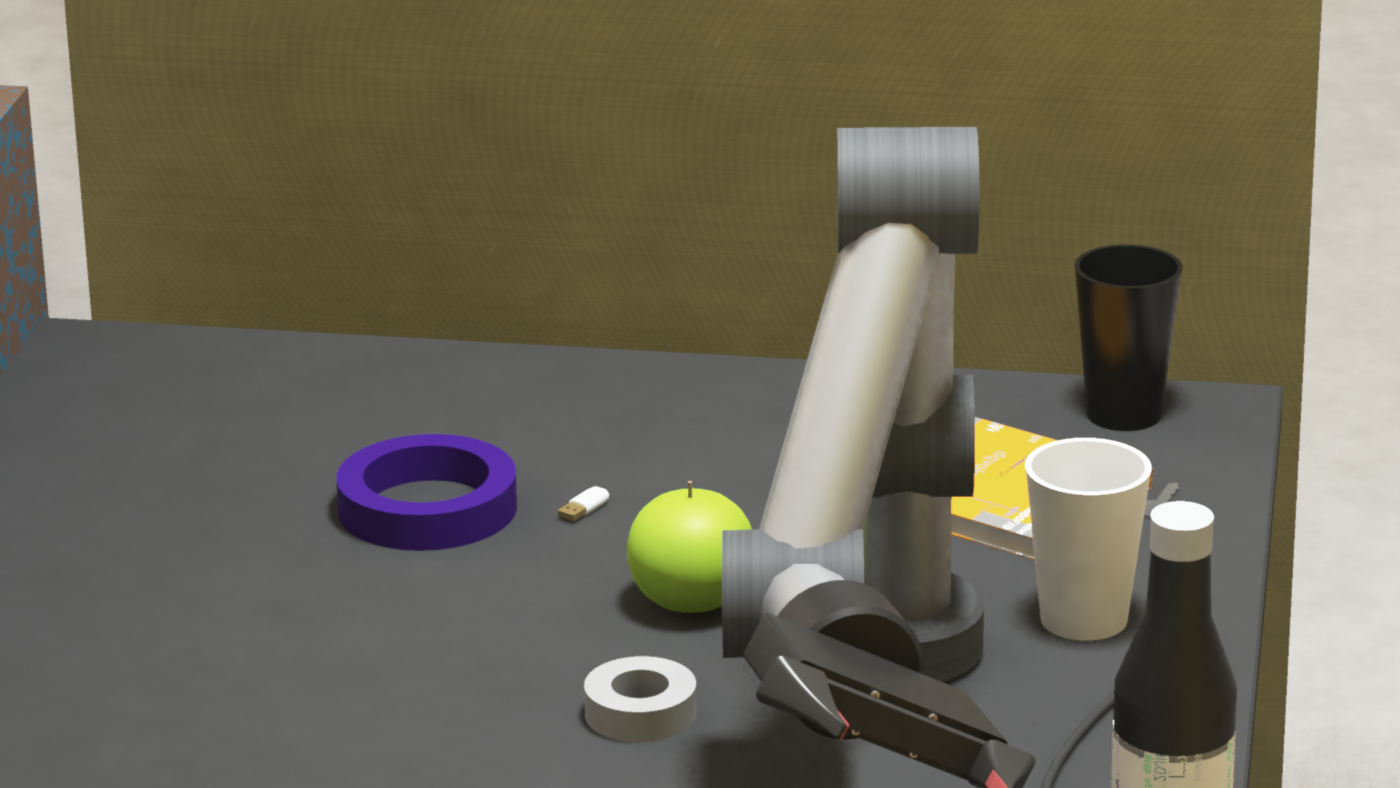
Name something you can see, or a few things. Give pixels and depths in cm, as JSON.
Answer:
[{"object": "cup", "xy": [1126, 332], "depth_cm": 260.1}]

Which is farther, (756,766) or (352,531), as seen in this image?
(352,531)

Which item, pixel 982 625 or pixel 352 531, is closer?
pixel 982 625

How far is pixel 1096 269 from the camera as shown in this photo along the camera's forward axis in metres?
2.640

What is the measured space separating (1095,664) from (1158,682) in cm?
32.6

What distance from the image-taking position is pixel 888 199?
2.224 metres

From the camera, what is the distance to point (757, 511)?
8.358 ft

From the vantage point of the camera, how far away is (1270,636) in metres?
2.951

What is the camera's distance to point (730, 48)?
2.826m

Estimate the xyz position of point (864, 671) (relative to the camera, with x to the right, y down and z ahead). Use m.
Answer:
(0.081, 0.137, 2.088)

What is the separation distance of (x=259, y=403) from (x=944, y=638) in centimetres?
56.1

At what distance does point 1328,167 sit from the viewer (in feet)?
16.764

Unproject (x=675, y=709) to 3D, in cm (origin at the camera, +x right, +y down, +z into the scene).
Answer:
(-1.3, 17.2, 230.2)

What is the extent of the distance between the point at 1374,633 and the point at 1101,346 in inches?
60.24

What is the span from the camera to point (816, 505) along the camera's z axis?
2.212 metres

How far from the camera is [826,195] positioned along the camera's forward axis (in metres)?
2.861

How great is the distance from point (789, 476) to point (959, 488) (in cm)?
13.0

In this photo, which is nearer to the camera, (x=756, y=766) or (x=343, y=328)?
(x=756, y=766)
